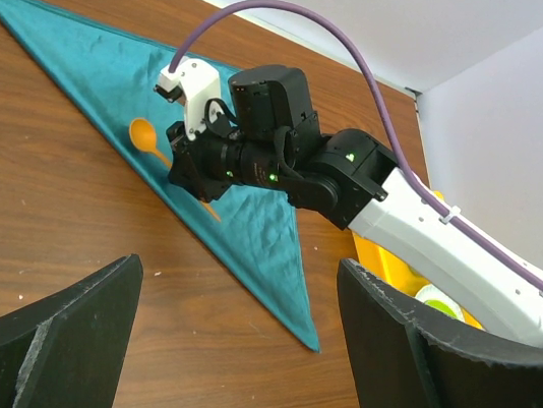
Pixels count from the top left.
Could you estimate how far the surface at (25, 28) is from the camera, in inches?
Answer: 18.8 in
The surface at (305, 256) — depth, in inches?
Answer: 25.5 in
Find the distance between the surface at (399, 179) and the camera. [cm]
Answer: 35.0 cm
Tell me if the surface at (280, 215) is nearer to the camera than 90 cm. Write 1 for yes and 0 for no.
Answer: 1
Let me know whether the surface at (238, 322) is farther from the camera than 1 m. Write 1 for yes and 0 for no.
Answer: 0
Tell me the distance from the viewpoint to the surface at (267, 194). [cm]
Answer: 63.6 cm
